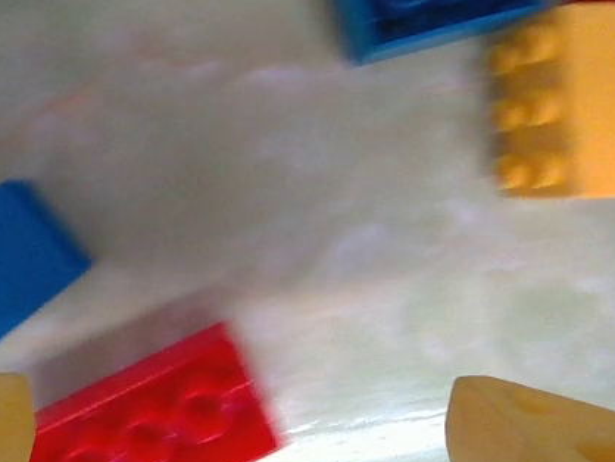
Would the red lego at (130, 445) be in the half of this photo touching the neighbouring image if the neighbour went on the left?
Yes
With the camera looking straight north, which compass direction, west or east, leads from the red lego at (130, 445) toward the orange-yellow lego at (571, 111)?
East
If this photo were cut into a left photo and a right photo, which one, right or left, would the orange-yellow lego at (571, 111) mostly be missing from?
Left
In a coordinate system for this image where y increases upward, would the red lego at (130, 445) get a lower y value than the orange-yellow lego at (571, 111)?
Yes
